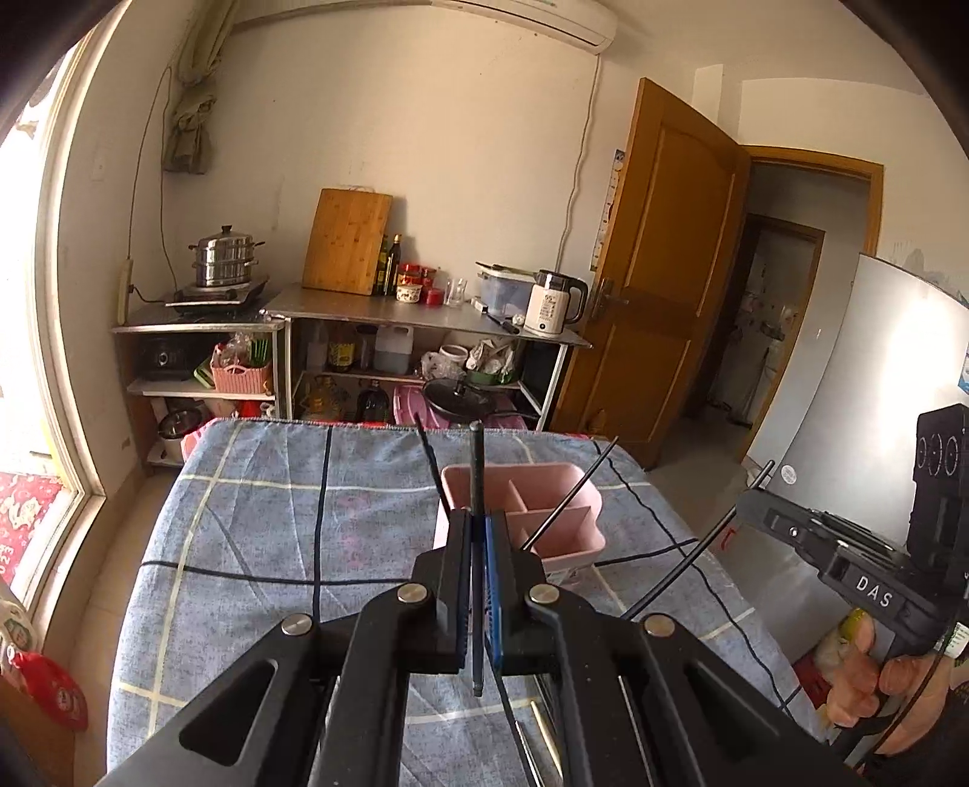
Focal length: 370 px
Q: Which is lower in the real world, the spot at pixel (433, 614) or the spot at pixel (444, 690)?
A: It's the spot at pixel (444, 690).
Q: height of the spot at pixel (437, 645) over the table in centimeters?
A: It's 26.4 centimetres up.
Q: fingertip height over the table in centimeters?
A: I'd estimate 24.6 centimetres.
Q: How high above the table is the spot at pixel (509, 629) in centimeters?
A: Its height is 26.8 centimetres.
